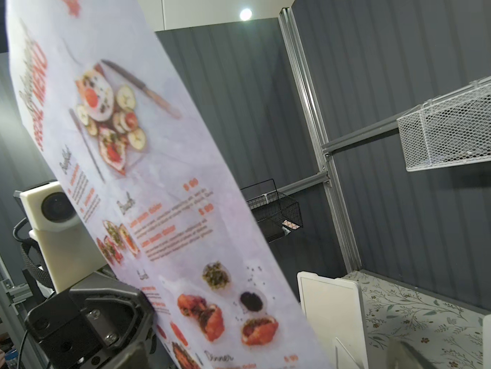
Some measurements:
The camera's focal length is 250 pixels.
How much more must the gripper move forward for its fingers to be level with the menu at (112,119) (cm)? Leave out the unit.
4
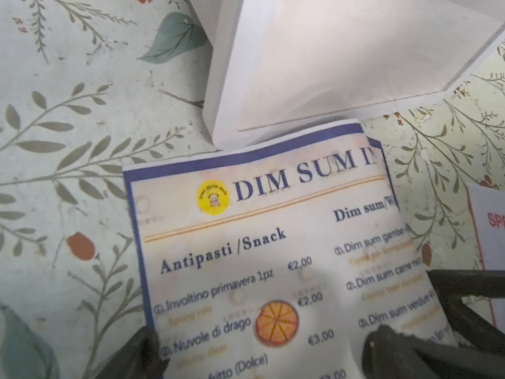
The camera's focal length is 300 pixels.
How much more must the gripper move forward for its fingers to be level with the blank white holder at (360,1) (cm)? Leave out the unit.
5
